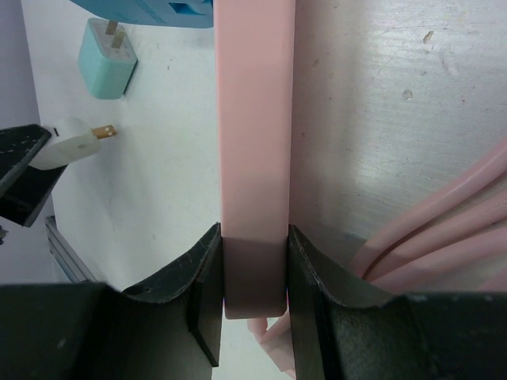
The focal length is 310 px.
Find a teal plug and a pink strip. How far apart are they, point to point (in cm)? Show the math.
Teal plug: at (108, 59), depth: about 22.1 cm
Pink strip: at (254, 31), depth: about 10.7 cm
Difference in the image plane: about 11.4 cm
Depth difference = 22.1 - 10.7 = 11.4 cm
Straight-line distance = sqrt(difference in the image plane^2 + depth difference^2) = sqrt(11.4^2 + 11.4^2) = 16.1 cm
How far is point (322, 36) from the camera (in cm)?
12.8
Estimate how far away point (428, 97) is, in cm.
10.6
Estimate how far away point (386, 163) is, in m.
0.121
